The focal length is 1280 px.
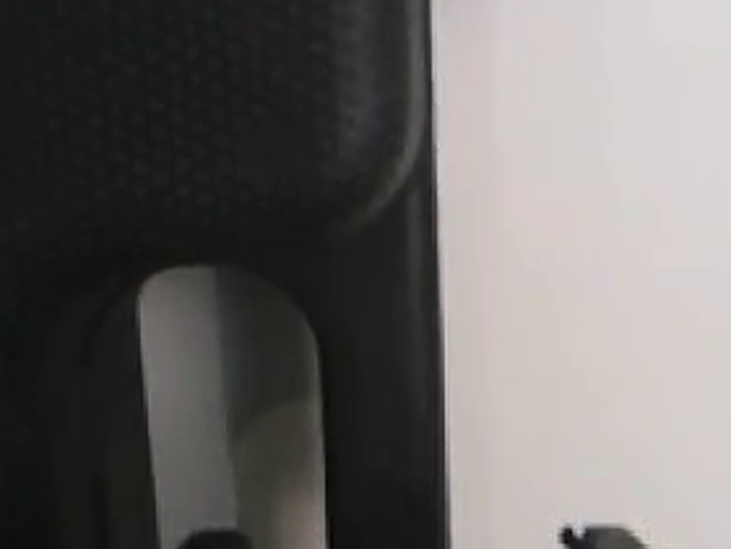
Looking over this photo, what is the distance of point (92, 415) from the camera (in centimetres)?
12.6

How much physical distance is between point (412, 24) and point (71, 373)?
4.5 cm

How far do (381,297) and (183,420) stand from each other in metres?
0.067

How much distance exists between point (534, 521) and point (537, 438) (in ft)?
0.041

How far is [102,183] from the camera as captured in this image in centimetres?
11.6

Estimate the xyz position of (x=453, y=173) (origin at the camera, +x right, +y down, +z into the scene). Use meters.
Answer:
(0.012, -0.013, 0.170)

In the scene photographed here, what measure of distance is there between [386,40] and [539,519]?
9.0cm

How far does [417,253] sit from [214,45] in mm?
26

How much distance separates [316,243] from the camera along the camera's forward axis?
0.116 metres

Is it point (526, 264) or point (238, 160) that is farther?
point (526, 264)

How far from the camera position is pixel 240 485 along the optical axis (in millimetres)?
178

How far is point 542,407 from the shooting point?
0.176 meters

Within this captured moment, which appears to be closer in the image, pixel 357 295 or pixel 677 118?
pixel 357 295

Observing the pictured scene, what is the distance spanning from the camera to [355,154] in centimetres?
11.4

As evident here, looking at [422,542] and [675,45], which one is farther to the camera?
[675,45]

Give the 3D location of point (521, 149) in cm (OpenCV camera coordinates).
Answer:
(2.1, -1.6, 16.9)

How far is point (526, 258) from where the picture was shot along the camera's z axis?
0.563 ft

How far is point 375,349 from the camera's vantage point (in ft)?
0.388

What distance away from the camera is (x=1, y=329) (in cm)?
11.9

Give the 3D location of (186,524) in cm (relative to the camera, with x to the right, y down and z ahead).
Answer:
(-2.5, 3.5, 18.0)
